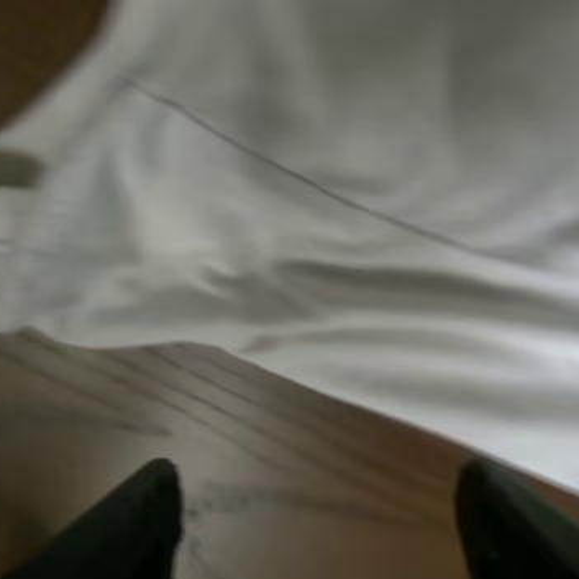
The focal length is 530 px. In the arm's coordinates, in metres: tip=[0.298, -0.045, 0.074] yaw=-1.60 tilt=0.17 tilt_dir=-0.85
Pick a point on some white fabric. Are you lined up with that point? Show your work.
White fabric: at (478, 205)
Going straight down, the gripper lands at: (288, 326)
Gap right in the picture: about 0.059 m
Gap up in the picture: about 0.036 m
Picture right, in the arm's axes = (cos(yaw), sin(yaw)) = (cos(-1.60), sin(-1.60)) = (-0.029, -1.000)
Picture up, in the arm's axes = (-sin(yaw), cos(yaw)) = (1.000, -0.029)
Move = gap right * picture right + gap up * picture up = 0.059 * (-0.029, -1.000) + 0.036 * (1.000, -0.029) = (0.034, -0.060) m
New position = tip + move = (0.298, -0.045) + (0.034, -0.060) = (0.332, -0.105) m
Length of the move = sqrt(0.034^2 + (-0.060)^2) = 0.069 m
Lined up (within 0.02 m)? 0.069 >= 0.02, so no
